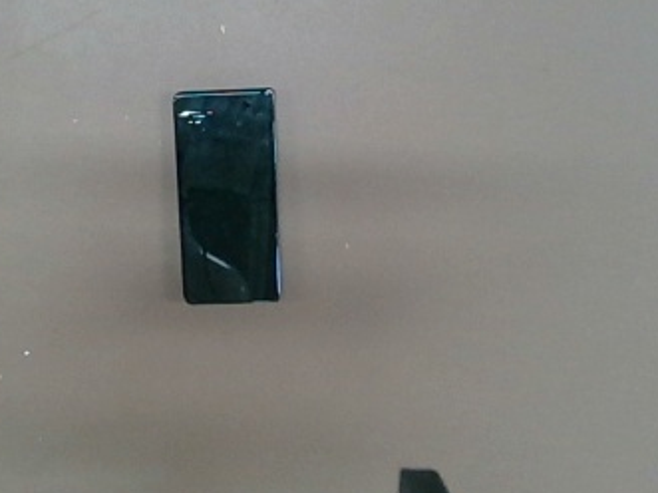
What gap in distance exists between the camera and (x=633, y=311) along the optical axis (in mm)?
618

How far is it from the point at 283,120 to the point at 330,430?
24.5 centimetres

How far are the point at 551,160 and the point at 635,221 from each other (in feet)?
0.264

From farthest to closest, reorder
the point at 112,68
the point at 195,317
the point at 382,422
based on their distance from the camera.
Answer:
the point at 382,422 > the point at 195,317 > the point at 112,68

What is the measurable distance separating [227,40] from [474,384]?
1.053 feet

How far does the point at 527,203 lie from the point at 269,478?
29.0 cm

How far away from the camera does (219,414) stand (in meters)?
0.599

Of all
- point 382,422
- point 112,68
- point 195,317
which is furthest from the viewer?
point 382,422

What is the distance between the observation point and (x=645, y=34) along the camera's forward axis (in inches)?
22.24

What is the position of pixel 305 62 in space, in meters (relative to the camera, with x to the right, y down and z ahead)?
(-0.017, -0.130, 0.539)

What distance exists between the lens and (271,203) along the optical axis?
0.555 metres

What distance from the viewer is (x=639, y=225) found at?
60.1 centimetres

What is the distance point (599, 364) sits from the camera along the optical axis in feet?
2.055

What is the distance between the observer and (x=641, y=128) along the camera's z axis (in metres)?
0.582

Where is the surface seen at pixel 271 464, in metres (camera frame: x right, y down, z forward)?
(-0.047, 0.171, 0.614)

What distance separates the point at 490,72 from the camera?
0.558 m

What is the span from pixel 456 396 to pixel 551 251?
13.3 cm

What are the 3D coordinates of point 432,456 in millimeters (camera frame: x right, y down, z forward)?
(79, 164, 629)

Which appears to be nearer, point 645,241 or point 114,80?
point 114,80

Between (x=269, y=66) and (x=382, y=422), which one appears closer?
(x=269, y=66)

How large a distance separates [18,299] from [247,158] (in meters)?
0.202

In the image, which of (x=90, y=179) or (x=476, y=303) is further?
(x=476, y=303)

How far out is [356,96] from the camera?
0.550 m
